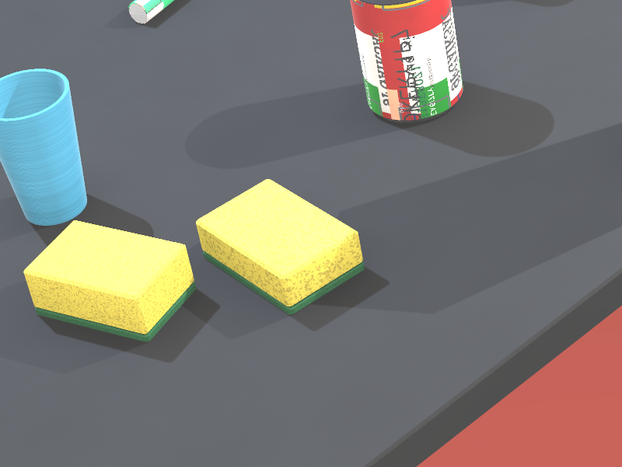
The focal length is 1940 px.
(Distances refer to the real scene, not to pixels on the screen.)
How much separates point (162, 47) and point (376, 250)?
0.365 meters

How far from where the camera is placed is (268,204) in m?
1.358

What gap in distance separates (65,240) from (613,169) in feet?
1.279

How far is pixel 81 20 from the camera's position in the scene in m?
1.688

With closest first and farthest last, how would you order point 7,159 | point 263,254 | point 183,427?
point 183,427, point 263,254, point 7,159

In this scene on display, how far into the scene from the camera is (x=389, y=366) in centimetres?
124.8

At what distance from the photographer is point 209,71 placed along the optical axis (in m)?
1.583

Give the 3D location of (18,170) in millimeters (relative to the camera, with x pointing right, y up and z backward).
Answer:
(-212, 46, -1408)

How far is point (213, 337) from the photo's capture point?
1.301m

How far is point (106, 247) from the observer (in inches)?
52.61

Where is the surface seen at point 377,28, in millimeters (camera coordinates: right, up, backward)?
(49, 150, -1425)

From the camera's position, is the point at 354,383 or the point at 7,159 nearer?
the point at 354,383

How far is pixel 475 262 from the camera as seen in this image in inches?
51.97

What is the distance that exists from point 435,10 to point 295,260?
241 millimetres

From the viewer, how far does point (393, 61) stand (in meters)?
1.438

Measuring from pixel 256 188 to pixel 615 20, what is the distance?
0.354 m

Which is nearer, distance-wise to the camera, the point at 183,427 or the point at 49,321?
the point at 183,427
